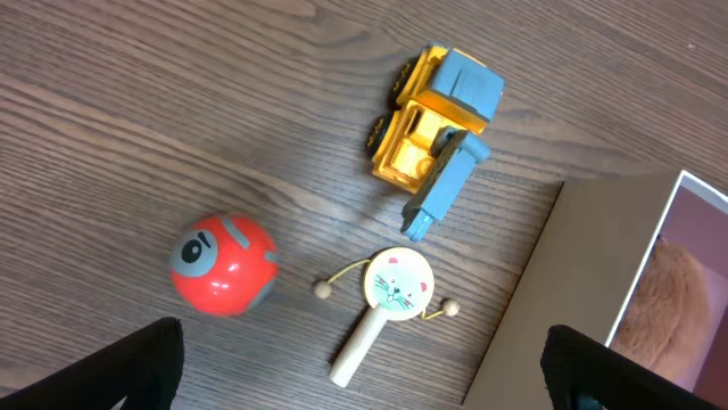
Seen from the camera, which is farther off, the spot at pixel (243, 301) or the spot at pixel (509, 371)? The spot at pixel (509, 371)
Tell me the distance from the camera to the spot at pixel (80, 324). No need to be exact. 23 centimeters
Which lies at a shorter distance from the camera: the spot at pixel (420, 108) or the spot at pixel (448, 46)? The spot at pixel (420, 108)
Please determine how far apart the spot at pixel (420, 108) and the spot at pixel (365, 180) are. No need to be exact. 7 centimeters
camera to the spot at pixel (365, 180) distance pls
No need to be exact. 27 centimeters
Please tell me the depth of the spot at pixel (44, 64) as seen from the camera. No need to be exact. 23 centimeters
